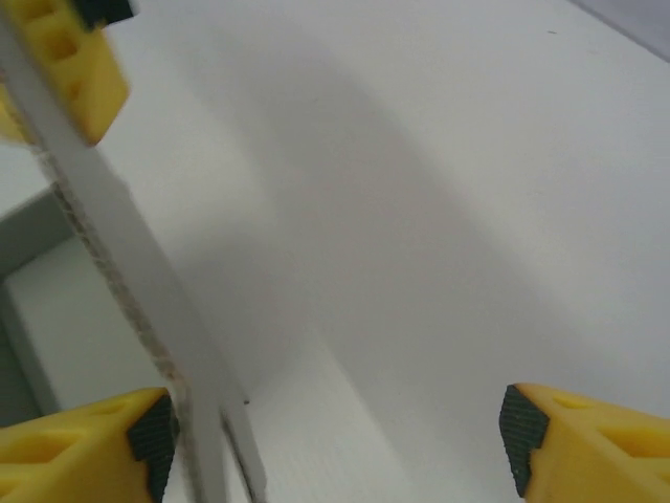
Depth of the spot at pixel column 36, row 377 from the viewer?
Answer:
About 26.9 centimetres
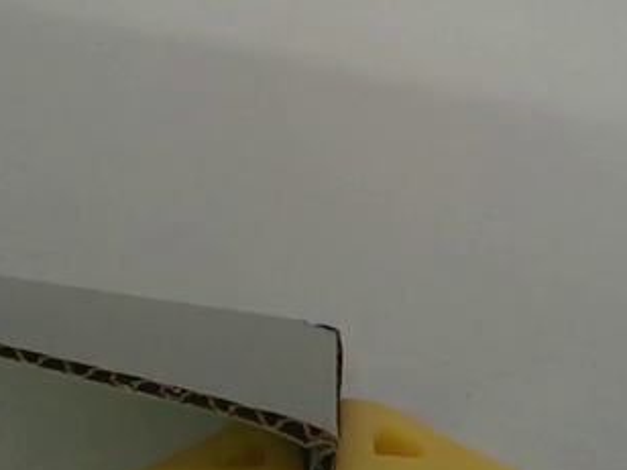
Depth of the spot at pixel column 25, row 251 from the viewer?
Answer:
About 21.8 centimetres
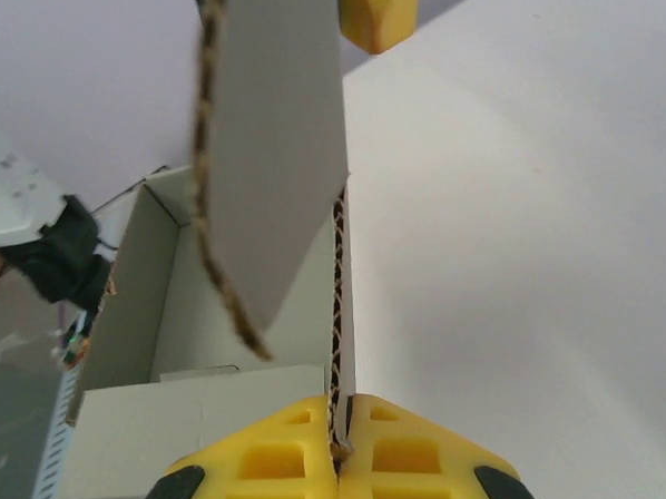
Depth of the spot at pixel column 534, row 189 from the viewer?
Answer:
About 35.0 centimetres
